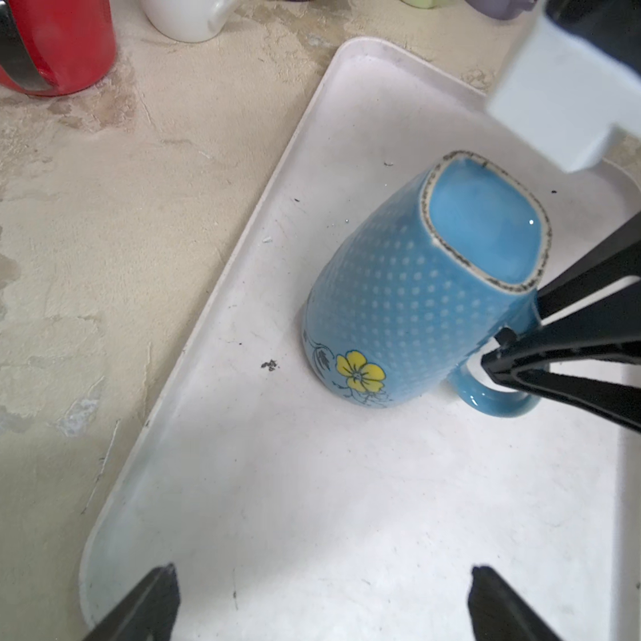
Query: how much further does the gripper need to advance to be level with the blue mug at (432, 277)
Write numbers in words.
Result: six centimetres
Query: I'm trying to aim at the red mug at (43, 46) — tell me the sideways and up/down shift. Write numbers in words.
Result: fifteen centimetres left / twelve centimetres up
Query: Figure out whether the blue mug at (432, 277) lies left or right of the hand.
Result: right
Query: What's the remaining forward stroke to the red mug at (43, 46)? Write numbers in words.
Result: nineteen centimetres
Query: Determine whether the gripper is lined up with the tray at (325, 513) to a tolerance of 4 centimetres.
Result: no
